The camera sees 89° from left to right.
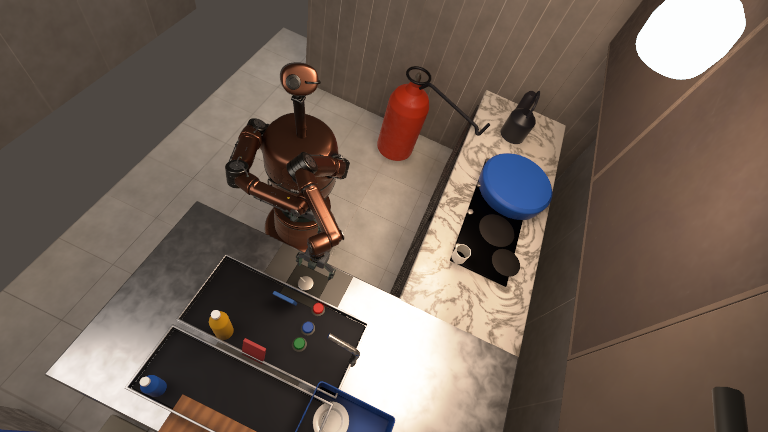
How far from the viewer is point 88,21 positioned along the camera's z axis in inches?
122.46

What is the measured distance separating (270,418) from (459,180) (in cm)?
165.8

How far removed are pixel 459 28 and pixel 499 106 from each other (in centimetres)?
64.4

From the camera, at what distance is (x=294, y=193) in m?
2.157

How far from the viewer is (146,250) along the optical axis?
2.746m

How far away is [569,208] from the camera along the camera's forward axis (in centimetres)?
303.8

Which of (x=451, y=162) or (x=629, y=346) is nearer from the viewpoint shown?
(x=629, y=346)

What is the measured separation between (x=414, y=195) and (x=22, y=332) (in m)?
2.804

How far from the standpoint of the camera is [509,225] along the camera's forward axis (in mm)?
2353

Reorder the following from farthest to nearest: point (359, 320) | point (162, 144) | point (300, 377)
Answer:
point (162, 144) > point (359, 320) > point (300, 377)

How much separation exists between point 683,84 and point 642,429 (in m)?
1.146

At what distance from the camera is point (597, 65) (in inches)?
107.67

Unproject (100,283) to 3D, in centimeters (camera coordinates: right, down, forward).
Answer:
(-185.2, 44.1, 257.6)

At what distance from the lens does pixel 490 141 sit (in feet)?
8.938

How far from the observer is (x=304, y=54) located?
4.121m

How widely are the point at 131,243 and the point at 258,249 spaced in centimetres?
136.7

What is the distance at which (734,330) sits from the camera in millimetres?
772

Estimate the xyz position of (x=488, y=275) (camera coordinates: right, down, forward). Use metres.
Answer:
(0.571, 0.325, 2.154)

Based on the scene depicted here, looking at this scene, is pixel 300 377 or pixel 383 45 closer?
pixel 300 377

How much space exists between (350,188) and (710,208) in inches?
103.61

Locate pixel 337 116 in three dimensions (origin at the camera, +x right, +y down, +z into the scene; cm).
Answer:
(-44.4, -94.9, 376.1)

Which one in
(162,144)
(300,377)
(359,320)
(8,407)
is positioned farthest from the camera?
(162,144)
